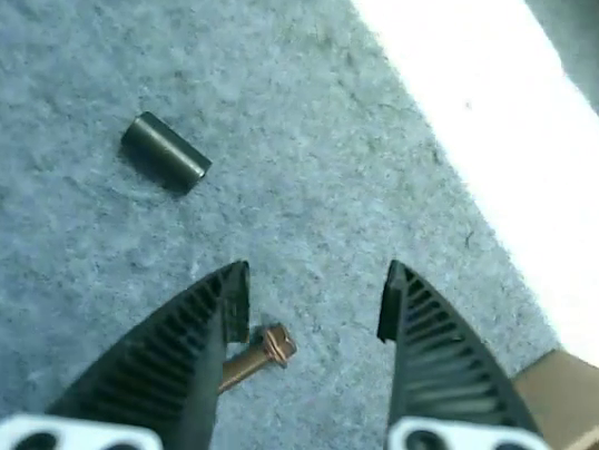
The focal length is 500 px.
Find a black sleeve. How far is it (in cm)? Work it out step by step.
Pixel: (166, 152)
Edges: (129, 126), (197, 182)
Apparent span = sqrt((197 - 129)**2 + (182 - 126)**2) = 88 px
Real span ~ 3.5 cm
Depth = focal length * real span / apparent span = 500 * 3.5 / 88 = 19.9 cm
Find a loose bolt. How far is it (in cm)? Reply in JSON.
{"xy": [259, 353], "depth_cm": 21.6}
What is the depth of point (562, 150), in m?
0.254
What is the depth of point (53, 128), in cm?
21.0
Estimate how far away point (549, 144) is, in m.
0.253
